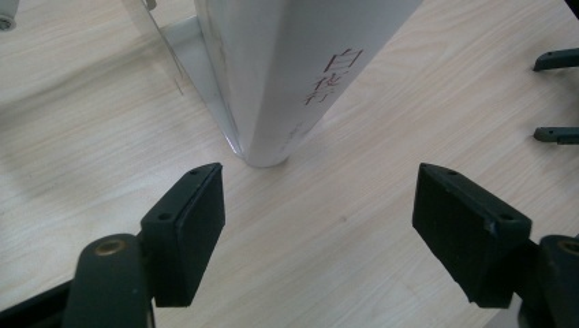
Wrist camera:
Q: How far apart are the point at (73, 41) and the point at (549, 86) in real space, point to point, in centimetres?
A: about 48.2 centimetres
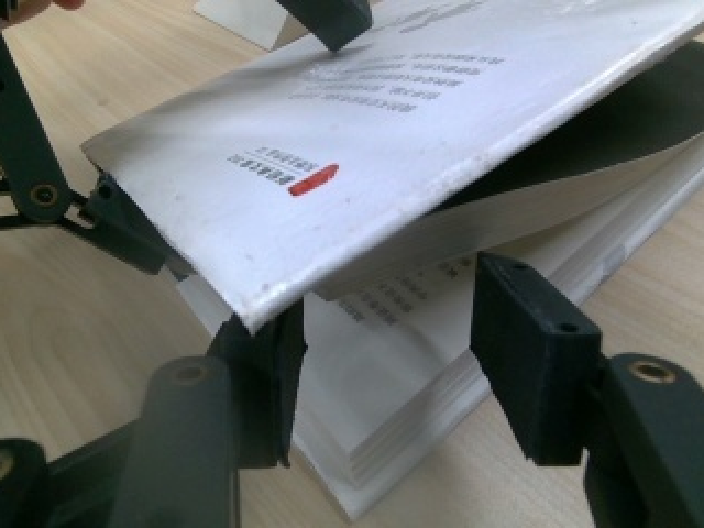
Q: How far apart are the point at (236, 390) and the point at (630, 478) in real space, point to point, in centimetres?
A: about 5.5 centimetres
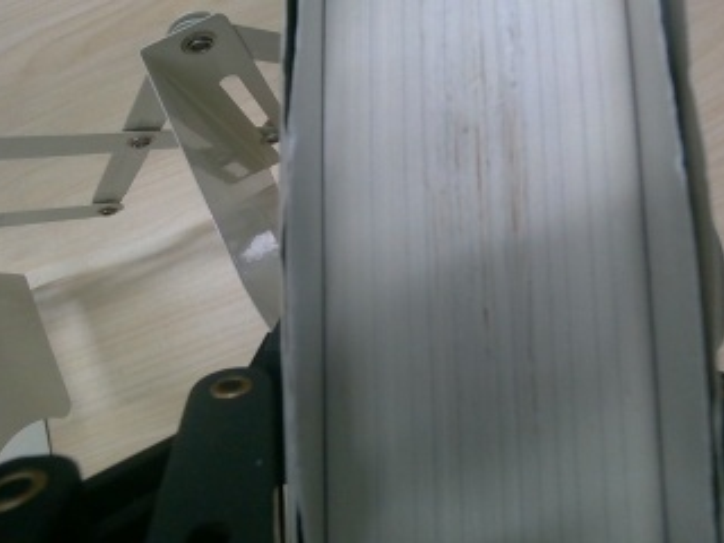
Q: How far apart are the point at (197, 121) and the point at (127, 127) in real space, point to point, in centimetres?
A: about 3.3 centimetres
